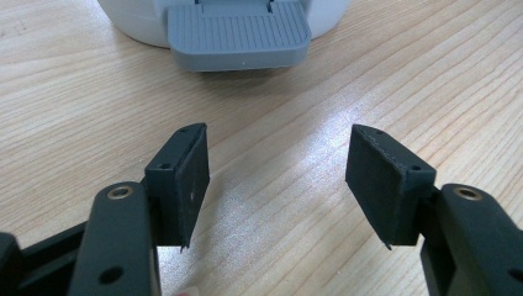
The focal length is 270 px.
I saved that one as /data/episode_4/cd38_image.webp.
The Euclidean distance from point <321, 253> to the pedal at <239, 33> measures 4 inches.
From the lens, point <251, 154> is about 5 inches away.
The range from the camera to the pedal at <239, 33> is 5 inches.
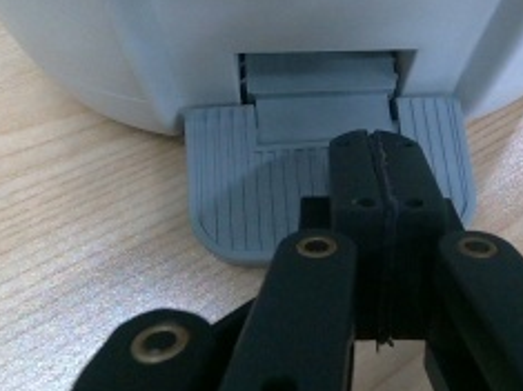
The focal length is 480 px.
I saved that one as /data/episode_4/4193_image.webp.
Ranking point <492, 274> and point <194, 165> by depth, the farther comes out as point <194, 165>.
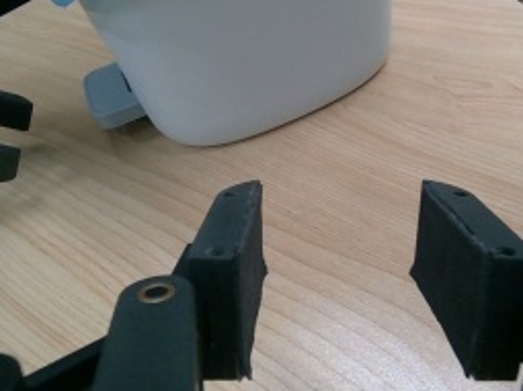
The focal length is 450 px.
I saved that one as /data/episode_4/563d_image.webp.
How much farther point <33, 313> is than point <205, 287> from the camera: 6 inches.
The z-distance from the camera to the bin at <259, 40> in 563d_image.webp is 9 inches.
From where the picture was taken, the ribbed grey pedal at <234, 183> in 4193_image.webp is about 5 inches away.
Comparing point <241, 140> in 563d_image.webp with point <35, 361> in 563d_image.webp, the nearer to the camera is point <35, 361> in 563d_image.webp.
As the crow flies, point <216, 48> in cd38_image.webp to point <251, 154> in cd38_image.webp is 2 inches.
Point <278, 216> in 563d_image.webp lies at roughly 9 inches from the camera.
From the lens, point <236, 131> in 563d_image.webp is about 11 inches away.
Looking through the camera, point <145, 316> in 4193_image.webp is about 3 inches away.
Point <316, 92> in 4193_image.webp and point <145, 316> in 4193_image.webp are 3 inches apart.
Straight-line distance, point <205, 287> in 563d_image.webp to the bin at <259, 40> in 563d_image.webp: 8 inches.
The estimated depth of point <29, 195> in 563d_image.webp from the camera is 12 inches.
